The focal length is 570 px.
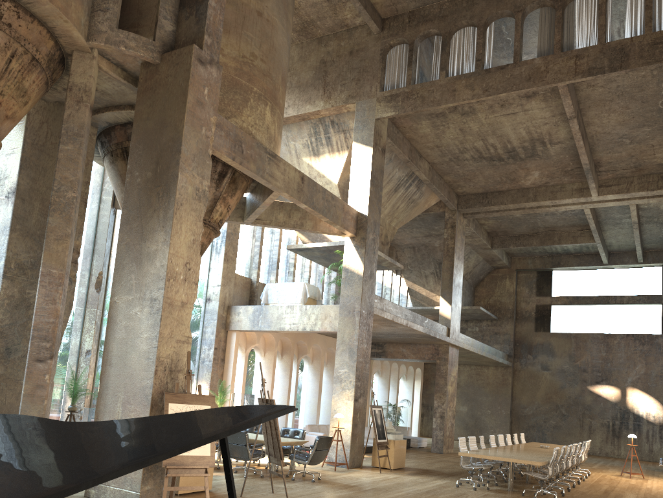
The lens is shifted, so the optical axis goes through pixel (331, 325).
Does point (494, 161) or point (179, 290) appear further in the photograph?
point (494, 161)

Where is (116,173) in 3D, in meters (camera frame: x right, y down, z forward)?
(-4.18, -2.96, 11.06)

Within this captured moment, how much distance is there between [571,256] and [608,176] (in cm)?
965

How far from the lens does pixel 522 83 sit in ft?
41.9

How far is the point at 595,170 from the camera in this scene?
58.5ft

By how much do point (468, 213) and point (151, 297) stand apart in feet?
52.6

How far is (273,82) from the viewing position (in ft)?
37.5

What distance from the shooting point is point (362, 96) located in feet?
48.8

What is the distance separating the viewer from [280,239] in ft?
61.4

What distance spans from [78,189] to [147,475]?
13.7 feet

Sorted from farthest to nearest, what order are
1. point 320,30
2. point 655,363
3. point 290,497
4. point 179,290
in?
point 655,363 > point 320,30 > point 290,497 > point 179,290

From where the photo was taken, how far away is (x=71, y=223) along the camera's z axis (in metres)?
8.06

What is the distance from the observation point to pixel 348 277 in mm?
14287

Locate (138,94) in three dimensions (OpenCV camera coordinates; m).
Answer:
(-2.92, -3.49, 8.60)

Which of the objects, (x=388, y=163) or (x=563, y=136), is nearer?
(x=563, y=136)

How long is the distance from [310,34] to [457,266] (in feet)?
30.9

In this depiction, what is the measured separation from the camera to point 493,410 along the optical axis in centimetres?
2818

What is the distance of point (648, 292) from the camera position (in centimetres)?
5109

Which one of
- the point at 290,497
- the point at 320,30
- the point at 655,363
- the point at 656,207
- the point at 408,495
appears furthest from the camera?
the point at 655,363

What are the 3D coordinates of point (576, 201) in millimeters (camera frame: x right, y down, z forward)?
(8235, -4185, 19120)

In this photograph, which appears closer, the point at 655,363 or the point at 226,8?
the point at 226,8

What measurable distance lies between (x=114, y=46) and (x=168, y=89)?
930 mm

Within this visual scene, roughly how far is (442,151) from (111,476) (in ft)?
58.3
